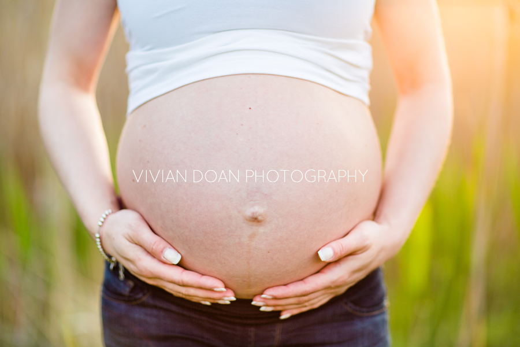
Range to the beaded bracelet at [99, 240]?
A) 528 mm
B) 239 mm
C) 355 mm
A)
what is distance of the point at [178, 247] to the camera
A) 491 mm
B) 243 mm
A)
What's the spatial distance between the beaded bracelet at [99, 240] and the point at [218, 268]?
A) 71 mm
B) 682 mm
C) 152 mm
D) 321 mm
C)
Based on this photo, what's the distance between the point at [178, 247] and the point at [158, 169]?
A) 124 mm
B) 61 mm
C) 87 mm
C)
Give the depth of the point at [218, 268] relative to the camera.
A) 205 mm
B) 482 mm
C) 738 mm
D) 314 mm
B)
